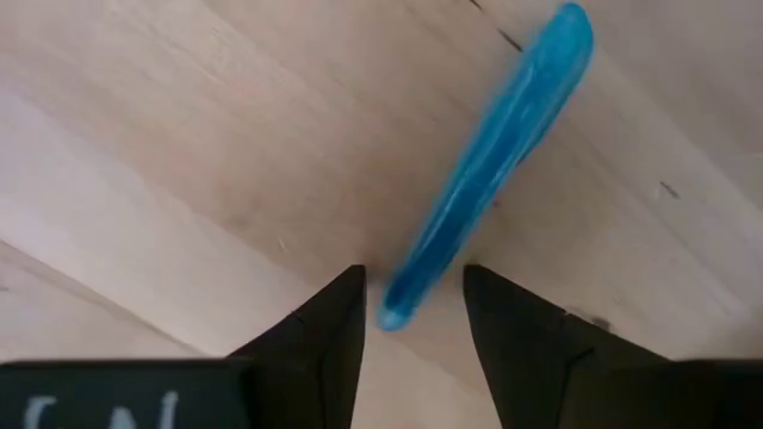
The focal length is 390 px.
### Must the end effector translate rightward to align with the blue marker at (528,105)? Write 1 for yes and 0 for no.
1

